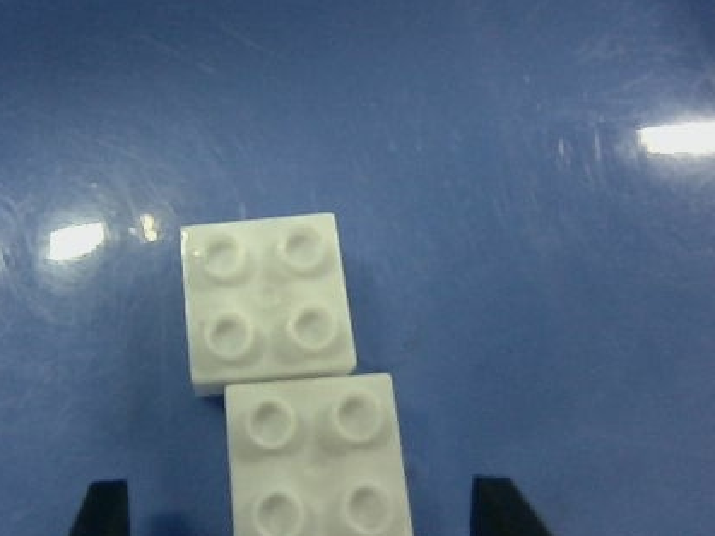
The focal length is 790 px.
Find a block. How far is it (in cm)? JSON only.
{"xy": [317, 478], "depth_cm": 14.0}
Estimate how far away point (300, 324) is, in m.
0.152
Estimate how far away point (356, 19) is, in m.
0.199
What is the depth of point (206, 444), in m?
0.164
